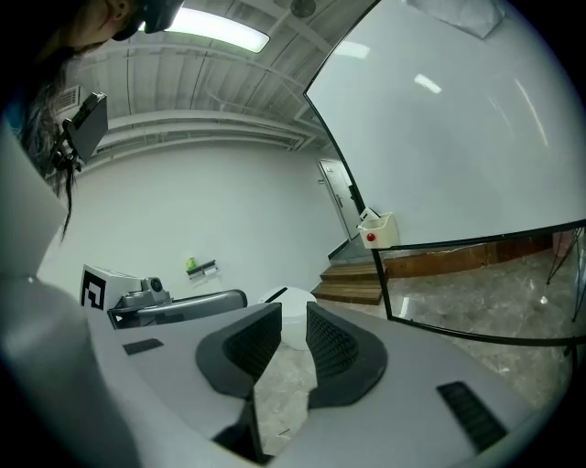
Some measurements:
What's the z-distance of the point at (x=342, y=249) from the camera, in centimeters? Approximately 264.7 cm.
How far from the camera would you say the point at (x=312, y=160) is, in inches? It's about 114.2 in away.
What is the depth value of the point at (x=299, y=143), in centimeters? I'd say 243.4 cm.
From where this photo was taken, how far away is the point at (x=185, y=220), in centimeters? About 123.5 cm from the camera.
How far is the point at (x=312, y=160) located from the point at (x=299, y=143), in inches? They're about 22.4 in apart.
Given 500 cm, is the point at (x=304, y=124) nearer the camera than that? Yes
